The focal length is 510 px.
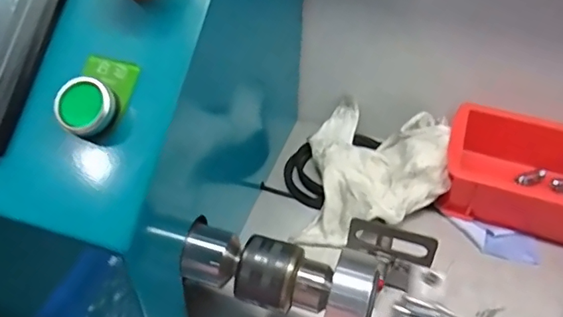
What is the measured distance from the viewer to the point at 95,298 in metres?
0.38

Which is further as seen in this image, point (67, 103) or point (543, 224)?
point (543, 224)

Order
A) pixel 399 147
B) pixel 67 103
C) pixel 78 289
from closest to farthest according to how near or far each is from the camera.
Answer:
pixel 67 103 → pixel 78 289 → pixel 399 147

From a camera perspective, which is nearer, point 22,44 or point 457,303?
point 22,44

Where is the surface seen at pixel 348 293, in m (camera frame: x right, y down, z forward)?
(0.037, 0.073, 0.284)

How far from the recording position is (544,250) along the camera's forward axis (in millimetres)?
421

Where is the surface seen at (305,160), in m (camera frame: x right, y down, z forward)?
(0.023, 0.002, 0.494)

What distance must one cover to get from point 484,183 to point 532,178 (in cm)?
8.2

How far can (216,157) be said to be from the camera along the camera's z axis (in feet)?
1.57

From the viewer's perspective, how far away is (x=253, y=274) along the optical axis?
0.30 m

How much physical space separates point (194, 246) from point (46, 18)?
0.15m

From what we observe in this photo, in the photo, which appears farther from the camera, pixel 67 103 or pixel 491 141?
pixel 491 141

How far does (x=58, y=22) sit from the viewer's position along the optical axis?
27.6cm

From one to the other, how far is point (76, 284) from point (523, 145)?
1.264ft

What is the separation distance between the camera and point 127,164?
0.870 ft

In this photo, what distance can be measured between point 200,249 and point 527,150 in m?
0.31

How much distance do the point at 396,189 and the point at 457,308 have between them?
0.340ft

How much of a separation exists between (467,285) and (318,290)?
0.499 feet

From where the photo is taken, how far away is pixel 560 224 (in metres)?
0.41

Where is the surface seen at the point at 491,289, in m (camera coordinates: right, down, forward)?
(0.157, 0.098, 0.393)

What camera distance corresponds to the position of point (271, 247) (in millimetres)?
309

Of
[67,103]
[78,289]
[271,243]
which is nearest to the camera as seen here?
[67,103]

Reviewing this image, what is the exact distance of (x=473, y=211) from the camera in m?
0.43
